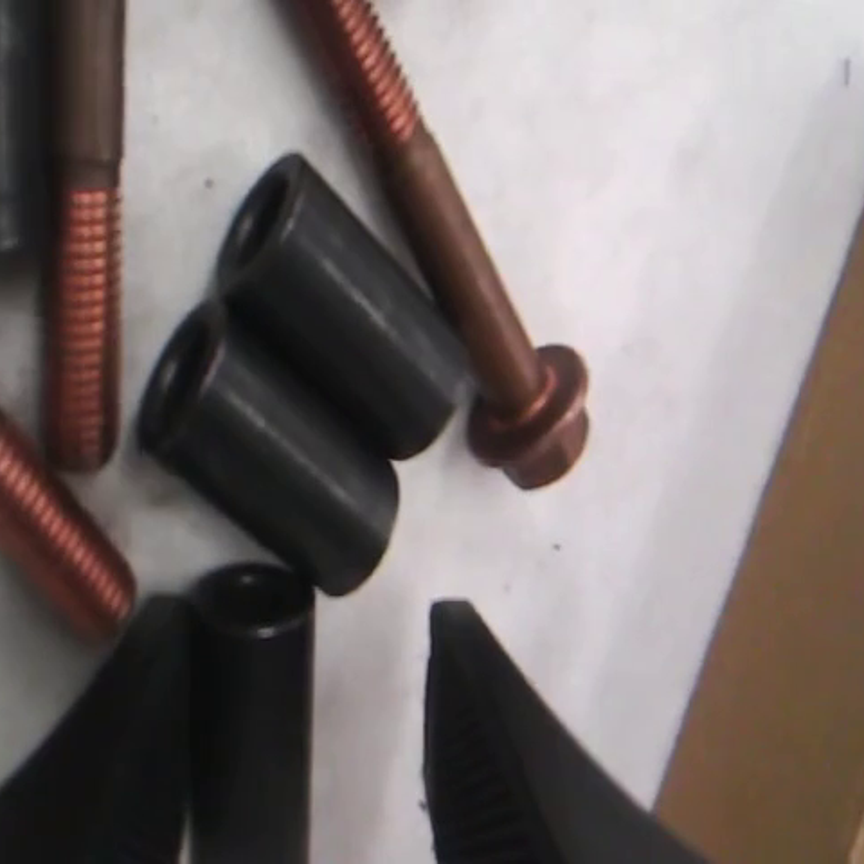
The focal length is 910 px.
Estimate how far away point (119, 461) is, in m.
0.116
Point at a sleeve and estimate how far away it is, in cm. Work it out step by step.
Position in the image: (252, 720)
Opposite edges: (189, 713), (310, 715)
Apparent span = √((310 - 189)² + (715 - 713)²) = 121 px
True span ≈ 1.5 cm
Depth = focal length × true span / apparent span = 910 × 1.5 / 121 = 11.3 cm
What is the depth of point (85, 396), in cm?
10.4
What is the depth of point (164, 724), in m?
0.101
